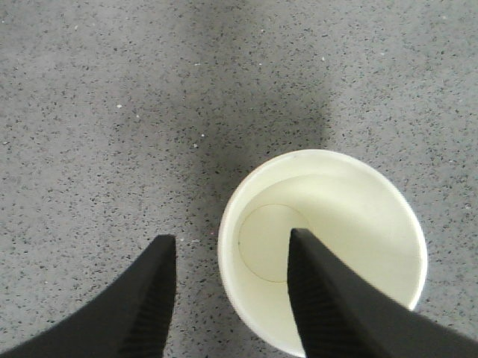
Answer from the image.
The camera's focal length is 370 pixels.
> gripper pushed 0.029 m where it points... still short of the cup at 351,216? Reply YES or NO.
YES
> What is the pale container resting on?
It is resting on a grey, speckled surface.
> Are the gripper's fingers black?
Yes, both of the gripper's fingers are black.
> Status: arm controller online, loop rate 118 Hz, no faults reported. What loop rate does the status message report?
The reported loop rate is 118 Hz.
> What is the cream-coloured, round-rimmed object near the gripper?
It looks like a plain, empty cup.
